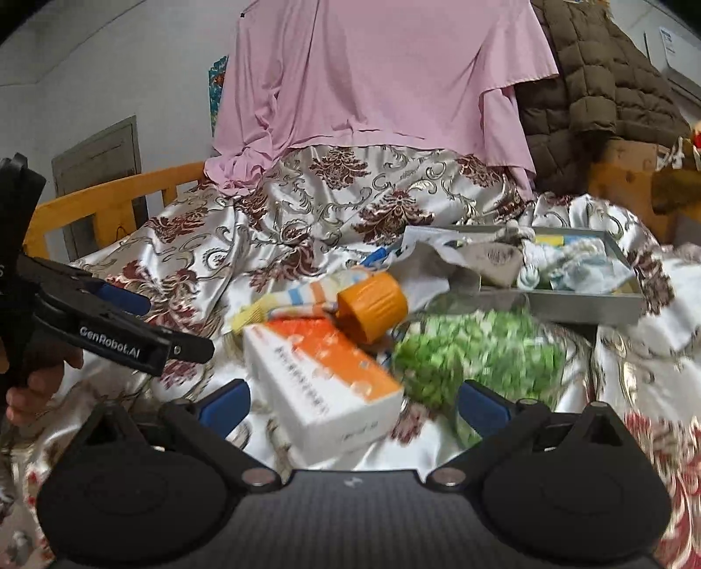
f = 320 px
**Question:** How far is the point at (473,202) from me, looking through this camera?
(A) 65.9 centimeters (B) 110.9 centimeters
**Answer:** A

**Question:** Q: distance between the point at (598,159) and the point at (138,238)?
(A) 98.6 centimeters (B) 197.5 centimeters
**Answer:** A

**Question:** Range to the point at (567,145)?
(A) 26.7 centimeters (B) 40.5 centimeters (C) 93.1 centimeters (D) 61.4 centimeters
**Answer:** D

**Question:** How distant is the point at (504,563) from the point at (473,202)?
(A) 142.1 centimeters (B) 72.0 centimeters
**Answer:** B

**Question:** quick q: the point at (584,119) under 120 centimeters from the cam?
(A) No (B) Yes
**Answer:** B

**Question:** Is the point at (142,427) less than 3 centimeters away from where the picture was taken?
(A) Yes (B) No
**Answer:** B

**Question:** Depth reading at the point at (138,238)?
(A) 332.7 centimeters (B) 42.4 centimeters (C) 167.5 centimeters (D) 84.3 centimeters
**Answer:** B

